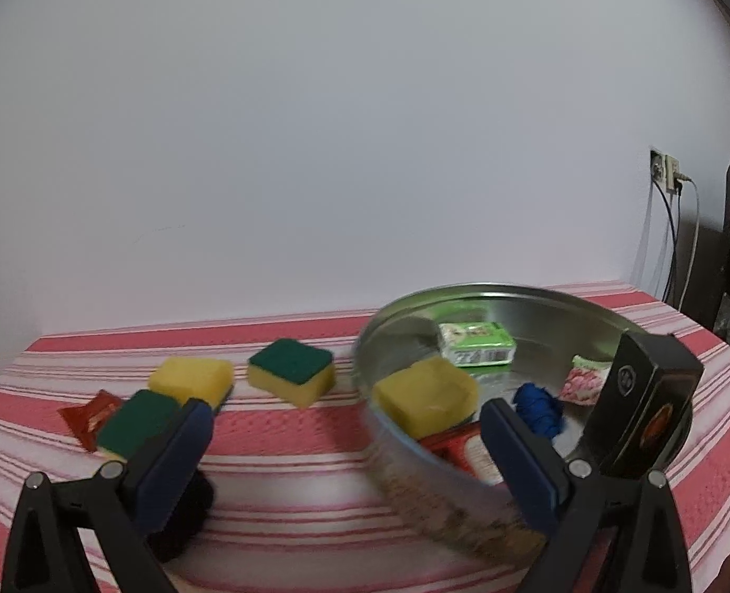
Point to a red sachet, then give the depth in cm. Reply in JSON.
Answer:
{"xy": [92, 415], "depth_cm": 18.6}

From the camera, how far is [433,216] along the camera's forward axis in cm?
41.1

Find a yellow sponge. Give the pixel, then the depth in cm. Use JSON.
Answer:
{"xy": [426, 402], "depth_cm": 21.3}

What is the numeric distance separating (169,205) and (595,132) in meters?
0.670

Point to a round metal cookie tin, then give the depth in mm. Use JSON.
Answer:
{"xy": [555, 302], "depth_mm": 306}

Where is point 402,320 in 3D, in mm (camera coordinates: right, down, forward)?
(35, 22, 295)

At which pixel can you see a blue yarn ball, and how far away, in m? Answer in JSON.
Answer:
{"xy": [539, 412], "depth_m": 0.202}

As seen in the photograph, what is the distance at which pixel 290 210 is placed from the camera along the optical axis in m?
0.383

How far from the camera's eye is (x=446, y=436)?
0.607 ft

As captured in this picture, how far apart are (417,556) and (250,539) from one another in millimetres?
98

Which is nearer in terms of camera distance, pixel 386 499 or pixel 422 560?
pixel 422 560

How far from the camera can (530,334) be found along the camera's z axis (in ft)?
1.042

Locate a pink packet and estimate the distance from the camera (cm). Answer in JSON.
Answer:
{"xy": [586, 384], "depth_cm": 22.8}

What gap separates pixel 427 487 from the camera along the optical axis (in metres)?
0.141

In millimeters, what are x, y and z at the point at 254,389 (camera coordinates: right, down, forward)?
(-103, 86, 278)

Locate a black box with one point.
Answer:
(649, 407)

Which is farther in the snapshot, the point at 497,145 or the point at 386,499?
the point at 497,145

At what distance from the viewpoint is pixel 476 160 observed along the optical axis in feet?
1.271

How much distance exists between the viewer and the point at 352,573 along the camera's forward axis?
12.4 centimetres

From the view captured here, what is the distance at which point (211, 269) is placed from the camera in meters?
0.395

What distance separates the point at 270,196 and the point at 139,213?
0.191 metres

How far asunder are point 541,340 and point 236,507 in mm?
324

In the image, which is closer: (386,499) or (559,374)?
(386,499)
